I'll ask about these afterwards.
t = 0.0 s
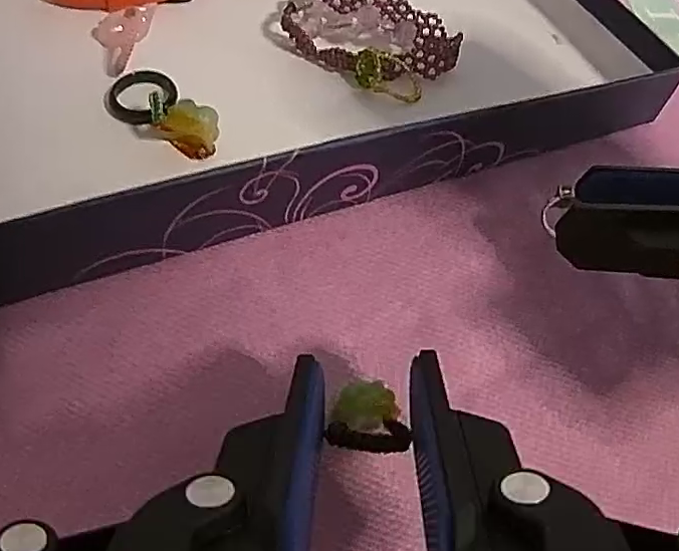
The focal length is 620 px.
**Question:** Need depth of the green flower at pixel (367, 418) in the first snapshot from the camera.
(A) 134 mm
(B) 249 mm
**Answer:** A

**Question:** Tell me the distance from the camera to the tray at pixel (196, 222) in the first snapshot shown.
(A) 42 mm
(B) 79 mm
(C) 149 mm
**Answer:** C

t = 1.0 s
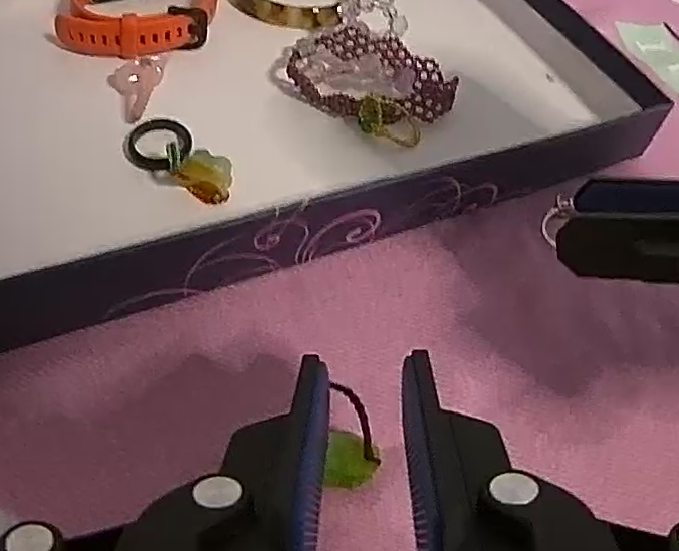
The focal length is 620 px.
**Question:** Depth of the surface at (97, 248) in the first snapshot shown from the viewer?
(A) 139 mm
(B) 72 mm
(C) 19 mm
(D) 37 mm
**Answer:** A

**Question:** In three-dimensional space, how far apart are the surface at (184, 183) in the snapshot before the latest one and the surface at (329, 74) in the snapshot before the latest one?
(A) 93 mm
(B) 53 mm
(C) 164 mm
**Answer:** A

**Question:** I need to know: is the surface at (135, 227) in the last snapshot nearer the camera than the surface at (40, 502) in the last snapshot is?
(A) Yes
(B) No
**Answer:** B

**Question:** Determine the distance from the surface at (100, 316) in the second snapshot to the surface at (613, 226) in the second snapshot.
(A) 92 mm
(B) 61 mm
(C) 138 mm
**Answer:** C

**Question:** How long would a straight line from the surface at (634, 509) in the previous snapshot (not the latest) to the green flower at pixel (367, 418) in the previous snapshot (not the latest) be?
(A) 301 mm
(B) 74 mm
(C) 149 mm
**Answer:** B

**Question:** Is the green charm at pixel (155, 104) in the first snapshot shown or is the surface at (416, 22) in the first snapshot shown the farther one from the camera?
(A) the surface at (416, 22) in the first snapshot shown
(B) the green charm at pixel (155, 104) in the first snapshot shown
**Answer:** A

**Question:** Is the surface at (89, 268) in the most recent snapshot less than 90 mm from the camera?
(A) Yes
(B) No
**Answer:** B

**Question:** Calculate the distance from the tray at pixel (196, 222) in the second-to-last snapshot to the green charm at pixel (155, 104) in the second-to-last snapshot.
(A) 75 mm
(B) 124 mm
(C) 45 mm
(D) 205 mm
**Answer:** C

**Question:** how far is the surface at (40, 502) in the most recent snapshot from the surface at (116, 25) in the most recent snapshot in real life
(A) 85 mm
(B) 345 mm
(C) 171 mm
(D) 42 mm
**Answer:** C

